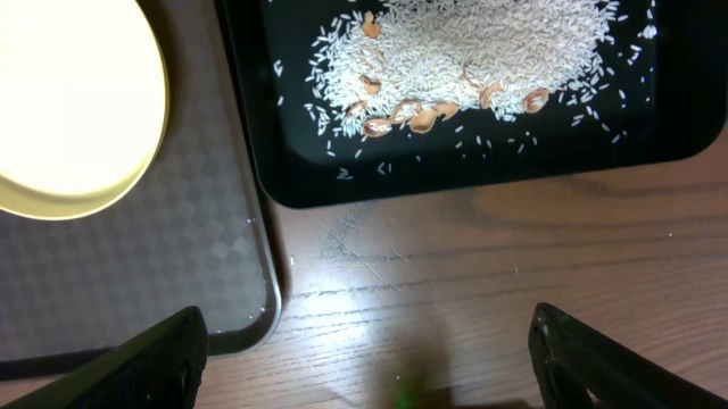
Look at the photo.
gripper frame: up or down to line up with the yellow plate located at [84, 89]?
up

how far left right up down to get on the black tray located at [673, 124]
0.21 meters to the right, 0.02 meters up

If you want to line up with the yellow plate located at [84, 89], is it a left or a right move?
left

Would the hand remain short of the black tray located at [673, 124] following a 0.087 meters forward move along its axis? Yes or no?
yes

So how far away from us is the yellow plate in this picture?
0.26 meters

